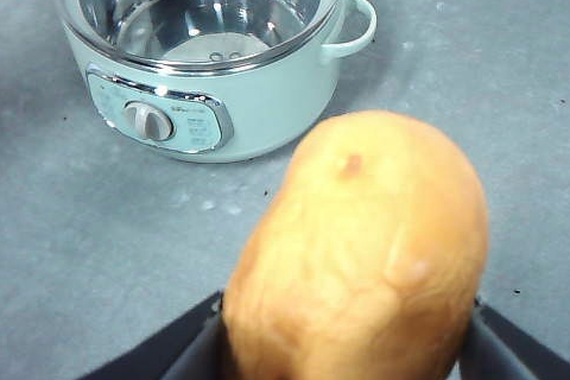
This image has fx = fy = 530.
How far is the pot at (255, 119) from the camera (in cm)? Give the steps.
Real size ≈ 24.2 cm
Opposite edges: (69, 40), (372, 40)
Size in the image = 372 − 69 = 303 px
Depth = focal length × real size / size in the image = 530 × 24.2 / 303 = 42.3 cm
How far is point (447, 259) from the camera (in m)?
0.10
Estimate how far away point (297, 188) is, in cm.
10.7
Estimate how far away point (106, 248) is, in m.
0.47
